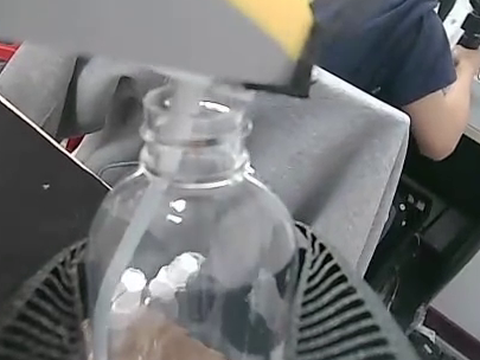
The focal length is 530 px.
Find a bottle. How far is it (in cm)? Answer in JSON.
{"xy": [190, 307], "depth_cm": 10.6}
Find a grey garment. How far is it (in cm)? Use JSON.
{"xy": [327, 150], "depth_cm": 67.8}
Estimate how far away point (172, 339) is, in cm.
10.8
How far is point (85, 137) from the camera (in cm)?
92.2
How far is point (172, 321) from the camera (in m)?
0.107
